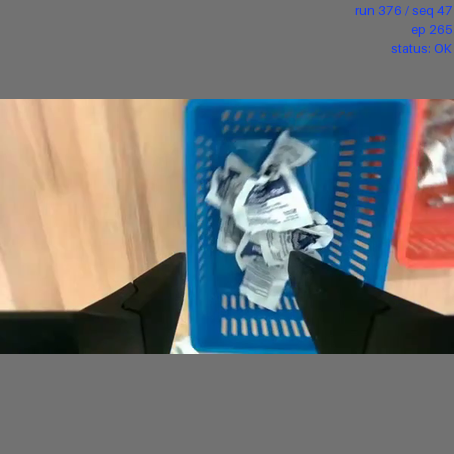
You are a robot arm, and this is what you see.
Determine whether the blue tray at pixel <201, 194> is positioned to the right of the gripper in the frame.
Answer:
Nope.
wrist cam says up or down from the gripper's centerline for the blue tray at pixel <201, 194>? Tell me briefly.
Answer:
Up from the camera's view.
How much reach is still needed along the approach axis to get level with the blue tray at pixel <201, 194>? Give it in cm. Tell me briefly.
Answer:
Around 5 cm forward.
